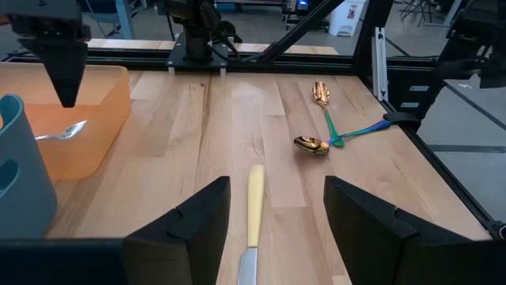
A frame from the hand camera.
which direction should the robot hand go, and how much, to face the knife at (245,266) straight on
In inches, please. Use a full sentence.

Pointing the fingers straight at the knife at (245,266) calls for a shift of 0.8 inches left and 5.2 inches down.

Robot, how far forward along the tool axis is the knife at (245,266) from your fingertips (inches)? Use a full sentence.

The gripper's remaining advance to be level with the knife at (245,266) is 3.5 inches.

Can you tell me the distance from the gripper's fingers to the green-handled spoon at (320,89) (inches)? Use a full sentence.

The Euclidean distance from the gripper fingertips to the green-handled spoon at (320,89) is 16.5 inches.

